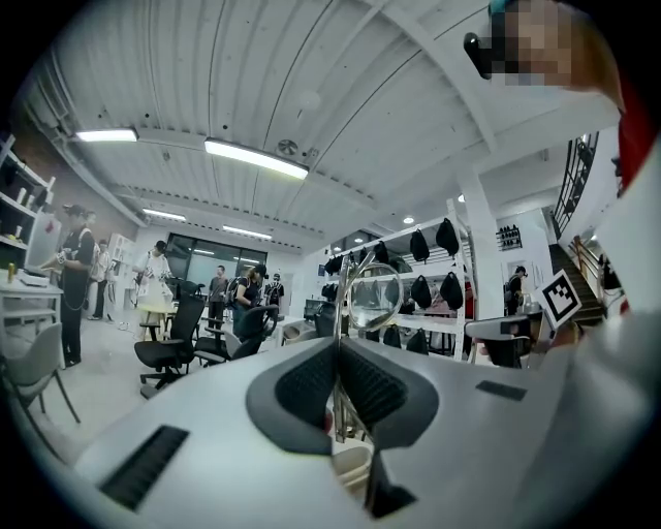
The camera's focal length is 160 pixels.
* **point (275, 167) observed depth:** 152 centimetres
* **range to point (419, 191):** 192 centimetres
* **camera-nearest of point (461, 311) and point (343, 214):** point (461, 311)
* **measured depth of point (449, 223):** 101 centimetres
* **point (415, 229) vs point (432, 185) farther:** point (432, 185)
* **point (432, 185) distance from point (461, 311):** 170 centimetres
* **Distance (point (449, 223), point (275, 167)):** 179 centimetres
